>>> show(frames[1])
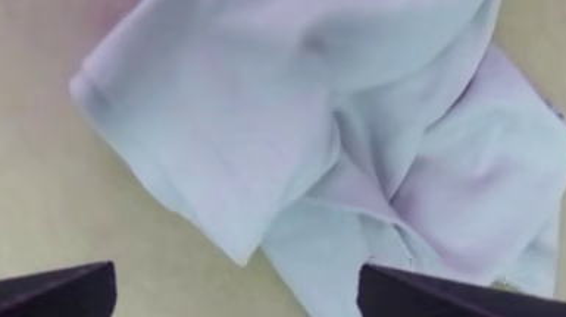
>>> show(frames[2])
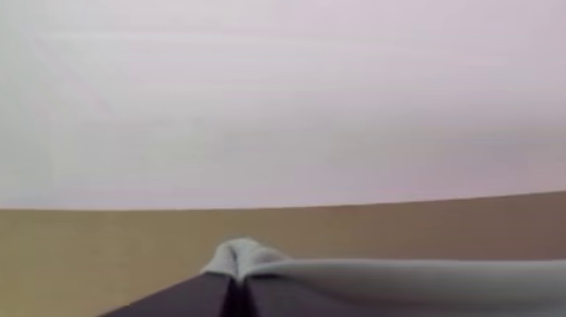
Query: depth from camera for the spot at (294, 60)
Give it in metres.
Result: 0.598 metres
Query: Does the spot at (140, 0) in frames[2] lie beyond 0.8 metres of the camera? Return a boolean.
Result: false
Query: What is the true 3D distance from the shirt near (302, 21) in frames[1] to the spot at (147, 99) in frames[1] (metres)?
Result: 0.066 metres
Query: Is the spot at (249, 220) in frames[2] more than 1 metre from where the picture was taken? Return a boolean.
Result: false
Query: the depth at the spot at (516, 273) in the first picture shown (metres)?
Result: 0.281 metres
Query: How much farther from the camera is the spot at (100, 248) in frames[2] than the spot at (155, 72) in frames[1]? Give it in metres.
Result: 0.364 metres
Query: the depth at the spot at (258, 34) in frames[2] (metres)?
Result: 0.567 metres
